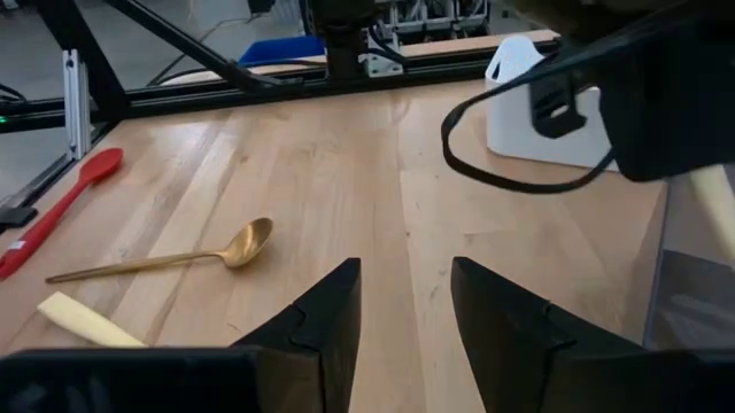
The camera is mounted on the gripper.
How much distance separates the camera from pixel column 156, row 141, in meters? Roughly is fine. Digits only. 0.50
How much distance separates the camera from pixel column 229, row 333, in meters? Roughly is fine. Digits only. 0.26
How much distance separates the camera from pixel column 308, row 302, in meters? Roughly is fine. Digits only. 0.08
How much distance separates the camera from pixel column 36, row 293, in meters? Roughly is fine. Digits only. 0.31
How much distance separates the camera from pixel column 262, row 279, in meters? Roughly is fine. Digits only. 0.29
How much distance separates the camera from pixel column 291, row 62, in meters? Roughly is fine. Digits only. 0.66
